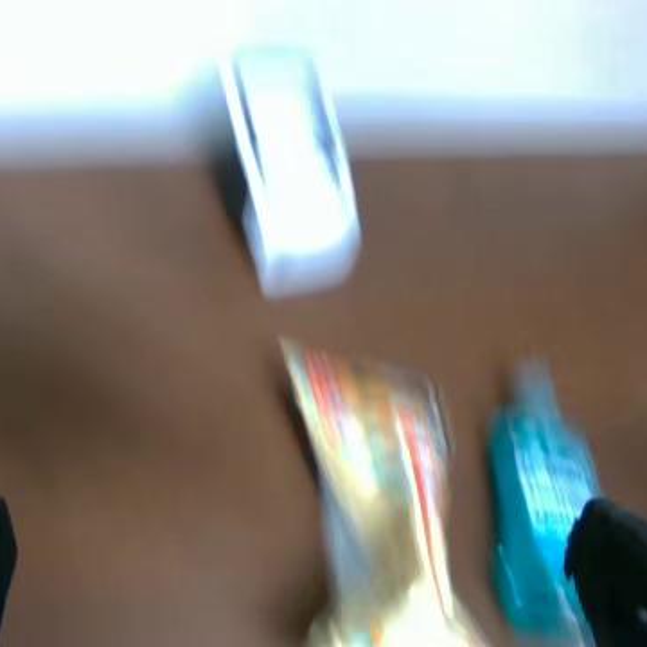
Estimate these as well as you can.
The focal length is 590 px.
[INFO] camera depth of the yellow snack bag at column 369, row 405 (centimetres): 35.8
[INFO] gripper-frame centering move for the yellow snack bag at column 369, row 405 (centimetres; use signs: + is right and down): [4.9, 13.0]
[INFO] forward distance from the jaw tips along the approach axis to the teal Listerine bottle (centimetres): 23.7
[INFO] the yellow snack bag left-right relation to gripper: right
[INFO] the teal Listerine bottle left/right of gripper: right
